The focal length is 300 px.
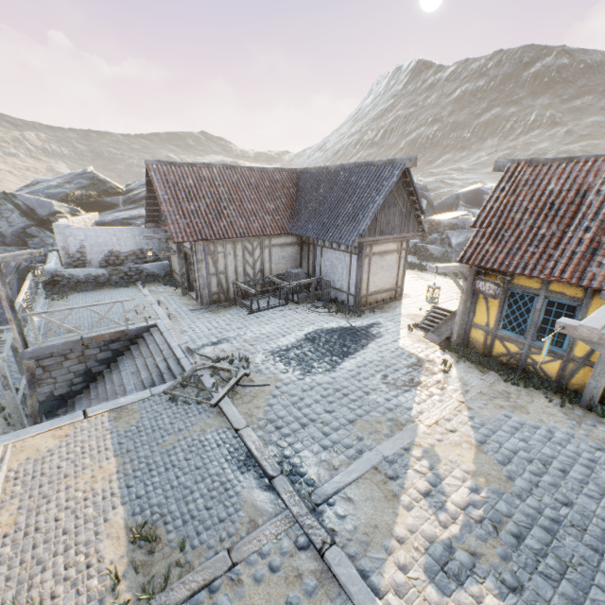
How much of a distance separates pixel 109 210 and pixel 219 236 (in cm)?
2142

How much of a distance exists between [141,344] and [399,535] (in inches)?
401

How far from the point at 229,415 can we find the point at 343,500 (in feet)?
10.1

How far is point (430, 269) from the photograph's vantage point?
8727 millimetres

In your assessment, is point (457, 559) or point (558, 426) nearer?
point (457, 559)

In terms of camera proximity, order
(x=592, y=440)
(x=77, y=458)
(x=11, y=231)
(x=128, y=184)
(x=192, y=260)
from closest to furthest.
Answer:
1. (x=77, y=458)
2. (x=592, y=440)
3. (x=192, y=260)
4. (x=11, y=231)
5. (x=128, y=184)

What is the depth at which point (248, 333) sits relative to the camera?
11016 millimetres

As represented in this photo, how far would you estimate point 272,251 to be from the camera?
47.8 feet

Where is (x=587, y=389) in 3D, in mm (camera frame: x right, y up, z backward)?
(6776, -2079, -7191)

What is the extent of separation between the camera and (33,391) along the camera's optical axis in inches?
400

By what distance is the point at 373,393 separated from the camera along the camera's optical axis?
307 inches

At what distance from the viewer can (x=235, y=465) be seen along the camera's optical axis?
575 centimetres

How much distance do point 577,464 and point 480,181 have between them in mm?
60848

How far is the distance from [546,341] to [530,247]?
14.5 feet

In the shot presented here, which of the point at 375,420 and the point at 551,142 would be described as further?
the point at 551,142

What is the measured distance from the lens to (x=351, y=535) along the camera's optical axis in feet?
15.0

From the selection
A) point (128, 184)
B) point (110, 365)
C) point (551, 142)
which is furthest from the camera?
point (551, 142)

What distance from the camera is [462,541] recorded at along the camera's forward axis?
4.51 metres

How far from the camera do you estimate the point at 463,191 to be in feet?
100

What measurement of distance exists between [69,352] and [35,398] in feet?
6.02

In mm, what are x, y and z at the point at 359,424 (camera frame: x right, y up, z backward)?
(1274, -2727, -6738)

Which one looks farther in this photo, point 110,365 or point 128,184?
point 128,184

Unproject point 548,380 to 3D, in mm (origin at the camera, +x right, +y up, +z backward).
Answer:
(6563, -2079, -8062)
